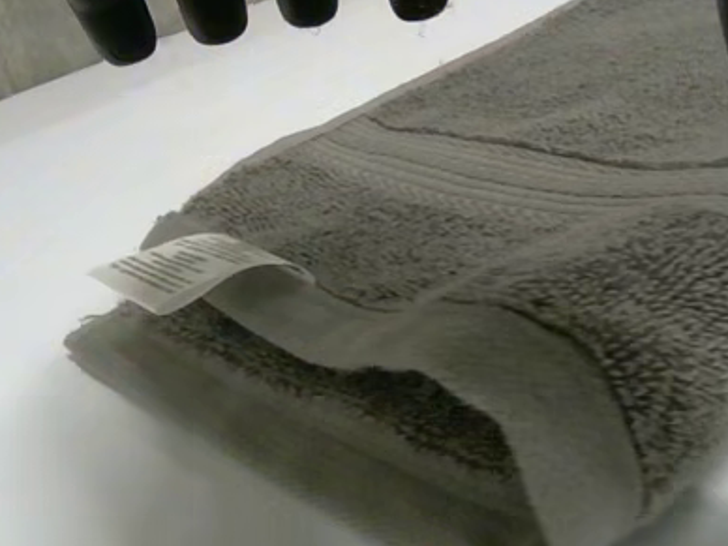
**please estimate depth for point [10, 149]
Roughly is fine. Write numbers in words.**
forty-seven centimetres

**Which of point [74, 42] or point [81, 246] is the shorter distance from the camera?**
point [81, 246]

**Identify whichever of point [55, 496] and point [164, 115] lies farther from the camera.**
point [164, 115]

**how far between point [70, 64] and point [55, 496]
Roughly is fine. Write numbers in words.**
fifty-five centimetres

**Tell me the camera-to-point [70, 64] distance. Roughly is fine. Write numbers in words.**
sixty-five centimetres

